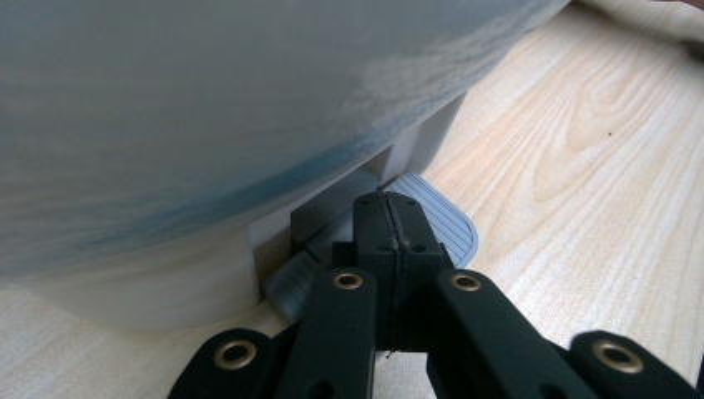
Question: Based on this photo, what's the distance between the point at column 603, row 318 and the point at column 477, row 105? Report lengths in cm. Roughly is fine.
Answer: about 11 cm

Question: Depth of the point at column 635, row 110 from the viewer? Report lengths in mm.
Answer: about 205 mm

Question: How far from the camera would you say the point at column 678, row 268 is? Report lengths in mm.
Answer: about 142 mm

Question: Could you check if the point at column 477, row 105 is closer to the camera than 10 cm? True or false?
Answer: false

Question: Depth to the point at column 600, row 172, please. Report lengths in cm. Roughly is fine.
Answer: about 17 cm

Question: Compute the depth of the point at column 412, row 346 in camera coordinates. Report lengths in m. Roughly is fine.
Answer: about 0.08 m

